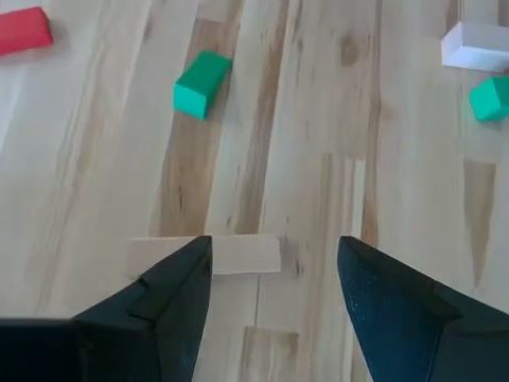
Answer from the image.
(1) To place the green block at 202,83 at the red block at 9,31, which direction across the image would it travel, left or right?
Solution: Left
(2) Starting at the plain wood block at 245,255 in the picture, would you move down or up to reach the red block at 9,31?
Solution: Up
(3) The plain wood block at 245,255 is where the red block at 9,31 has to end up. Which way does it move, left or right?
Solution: Right
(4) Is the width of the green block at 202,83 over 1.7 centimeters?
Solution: Yep
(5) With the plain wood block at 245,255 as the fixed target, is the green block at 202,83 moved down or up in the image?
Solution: Down
